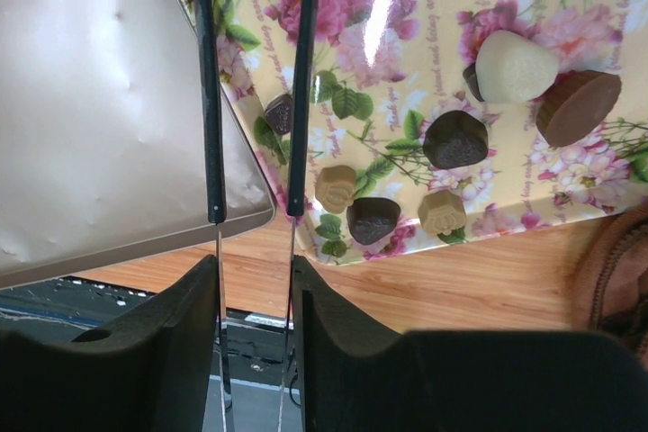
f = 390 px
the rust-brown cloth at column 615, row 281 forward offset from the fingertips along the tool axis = 43 millimeters.
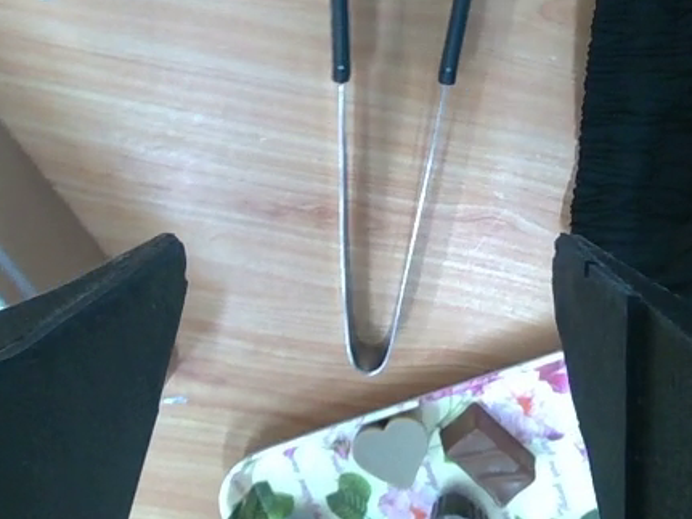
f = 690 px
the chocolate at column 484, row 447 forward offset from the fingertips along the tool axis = 6 millimeters.
